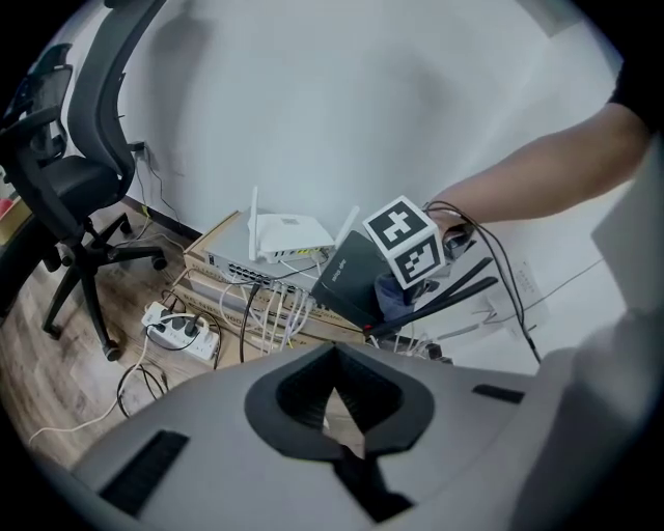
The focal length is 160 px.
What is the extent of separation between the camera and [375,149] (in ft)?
1.111

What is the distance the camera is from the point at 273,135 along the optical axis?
0.335 metres

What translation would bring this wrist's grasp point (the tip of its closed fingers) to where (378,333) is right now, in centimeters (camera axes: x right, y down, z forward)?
(7.0, 6.0, 13.1)

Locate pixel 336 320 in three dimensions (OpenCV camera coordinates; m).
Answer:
(0.014, 0.137, 0.369)

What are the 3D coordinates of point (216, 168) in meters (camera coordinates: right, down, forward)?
(-0.375, -0.316, 0.397)

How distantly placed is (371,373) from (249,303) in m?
0.244

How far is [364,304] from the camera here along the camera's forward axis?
0.862ft

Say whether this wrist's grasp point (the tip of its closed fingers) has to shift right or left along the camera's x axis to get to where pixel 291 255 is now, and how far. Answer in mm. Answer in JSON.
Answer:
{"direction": "left", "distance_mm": 88}

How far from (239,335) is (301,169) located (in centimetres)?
51.6

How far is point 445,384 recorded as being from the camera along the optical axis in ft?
0.158

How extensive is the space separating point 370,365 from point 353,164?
1.441ft

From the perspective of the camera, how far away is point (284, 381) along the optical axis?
59 mm

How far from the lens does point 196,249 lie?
292 mm

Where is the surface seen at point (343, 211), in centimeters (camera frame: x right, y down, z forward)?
(3.9, -16.5, 46.3)

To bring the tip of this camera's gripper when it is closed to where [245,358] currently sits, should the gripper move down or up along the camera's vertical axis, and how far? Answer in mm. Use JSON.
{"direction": "down", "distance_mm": 213}

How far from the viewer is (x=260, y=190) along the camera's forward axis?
1.443 ft

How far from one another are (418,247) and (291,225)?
271 millimetres

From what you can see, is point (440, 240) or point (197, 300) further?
point (197, 300)

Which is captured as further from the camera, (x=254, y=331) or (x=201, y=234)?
(x=201, y=234)

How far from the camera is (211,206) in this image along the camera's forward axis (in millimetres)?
490

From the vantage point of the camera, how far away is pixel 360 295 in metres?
0.273

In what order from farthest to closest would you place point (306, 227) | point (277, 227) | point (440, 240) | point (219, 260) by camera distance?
point (306, 227) → point (277, 227) → point (219, 260) → point (440, 240)

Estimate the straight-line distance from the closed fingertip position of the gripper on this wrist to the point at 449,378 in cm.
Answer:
7.4

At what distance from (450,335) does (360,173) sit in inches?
27.86

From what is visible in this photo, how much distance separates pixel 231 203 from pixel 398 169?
53.9cm

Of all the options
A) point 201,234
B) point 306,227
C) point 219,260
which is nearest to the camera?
point 219,260
